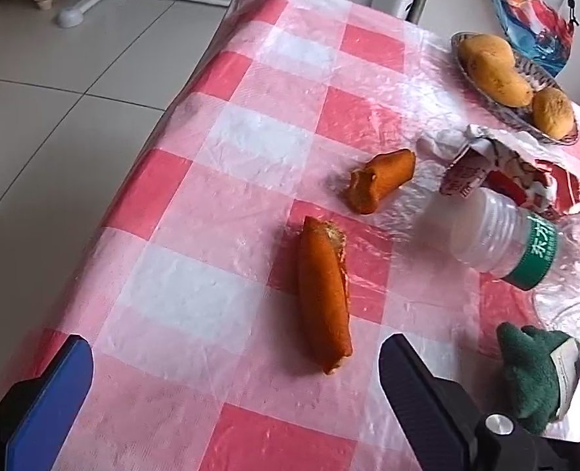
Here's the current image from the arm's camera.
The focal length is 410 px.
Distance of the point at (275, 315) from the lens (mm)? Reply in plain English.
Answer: Measured from the camera, the point at (275, 315) is 173 mm away.
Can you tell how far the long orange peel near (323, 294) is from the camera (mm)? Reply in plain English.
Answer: The long orange peel near (323, 294) appears at a camera distance of 164 mm.
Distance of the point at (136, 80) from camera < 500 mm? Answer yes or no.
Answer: no
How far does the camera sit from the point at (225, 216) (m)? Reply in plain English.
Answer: Along the camera's viewing axis, the point at (225, 216) is 0.195 m out.
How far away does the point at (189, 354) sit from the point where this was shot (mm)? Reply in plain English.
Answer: Looking through the camera, the point at (189, 354) is about 154 mm away.
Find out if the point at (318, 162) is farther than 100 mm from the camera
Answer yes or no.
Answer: yes
